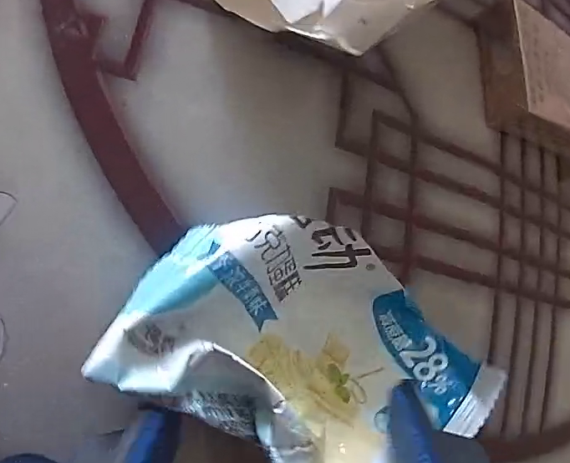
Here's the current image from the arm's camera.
### How far is the point at [108, 244] from where the picture was taken? Answer in a sentence.
The depth is 12.2cm.

### Which is the far one, the point at [81, 373] or the point at [559, 311]? Tell me briefly.
The point at [559, 311], I'd say.

### What depth does the camera see the point at [87, 384] at? Answer in a sentence.
I'd say 11.4cm.

### Please report the distance between the lens and the point at [279, 420]. Tell me briefly.
Somewhere near 11.2cm.

### What's the distance from my viewpoint to the point at [150, 424]? Answer in a sentence.
I'd say 9.7cm.

